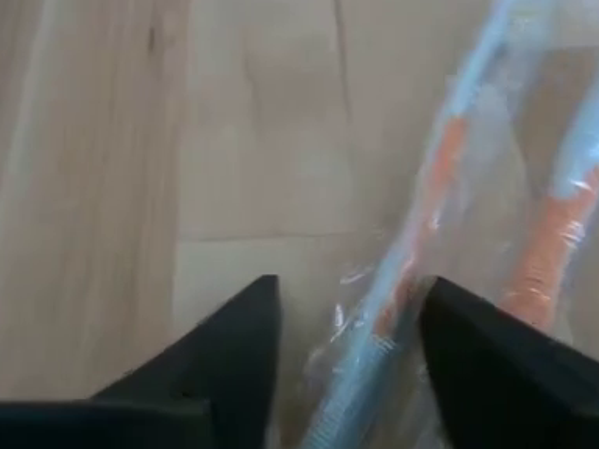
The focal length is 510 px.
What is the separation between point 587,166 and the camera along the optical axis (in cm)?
10.5

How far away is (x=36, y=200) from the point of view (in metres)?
0.11

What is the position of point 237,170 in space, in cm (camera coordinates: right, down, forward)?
(-1.3, -1.1, 10.7)

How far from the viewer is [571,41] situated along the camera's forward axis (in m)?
0.12

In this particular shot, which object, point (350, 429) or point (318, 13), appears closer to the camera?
point (350, 429)

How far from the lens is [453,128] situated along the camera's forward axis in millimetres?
110

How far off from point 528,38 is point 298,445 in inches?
4.13

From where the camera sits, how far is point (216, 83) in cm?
11.9

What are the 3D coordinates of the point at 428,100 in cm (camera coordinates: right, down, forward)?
(2.9, -2.8, 11.3)

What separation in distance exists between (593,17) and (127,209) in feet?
0.40

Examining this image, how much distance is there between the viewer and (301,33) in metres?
0.12

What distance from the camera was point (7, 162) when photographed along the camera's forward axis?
11.0cm

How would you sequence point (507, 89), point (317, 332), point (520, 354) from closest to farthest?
point (520, 354) < point (317, 332) < point (507, 89)

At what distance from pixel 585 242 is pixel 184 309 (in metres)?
0.08

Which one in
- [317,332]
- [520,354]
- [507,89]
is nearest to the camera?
[520,354]

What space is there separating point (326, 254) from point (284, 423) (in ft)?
0.10

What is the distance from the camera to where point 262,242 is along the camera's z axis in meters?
0.10

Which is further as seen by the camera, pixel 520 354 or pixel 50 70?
pixel 50 70

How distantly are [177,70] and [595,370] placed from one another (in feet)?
0.34

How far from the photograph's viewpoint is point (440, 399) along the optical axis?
0.09 metres

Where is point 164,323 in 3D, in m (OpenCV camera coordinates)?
(-0.026, 0.019, 0.098)

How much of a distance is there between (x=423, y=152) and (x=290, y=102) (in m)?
0.03

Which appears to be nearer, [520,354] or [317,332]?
[520,354]
